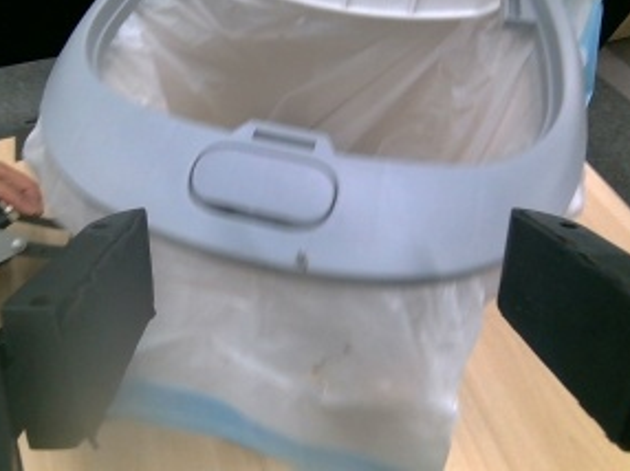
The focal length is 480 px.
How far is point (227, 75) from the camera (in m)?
0.286
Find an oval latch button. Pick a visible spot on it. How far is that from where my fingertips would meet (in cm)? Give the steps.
Where the fingertips would meet: at (321, 234), depth ≈ 11.2 cm
Oval latch button: at (265, 188), depth ≈ 13.2 cm
Forward = object depth - fingertip depth = 13.2 - 11.2 = 2.0 cm
Right of the fingertips ≈ -1.4 cm
Down from the fingertips ≈ -1.1 cm
Total distance = sqrt(forward^2 + right^2 + down^2) = sqrt(2.0^2 + (-1.4)^2 + (-1.1)^2) = 2.7 cm
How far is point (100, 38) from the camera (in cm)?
18.5
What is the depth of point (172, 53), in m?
0.236
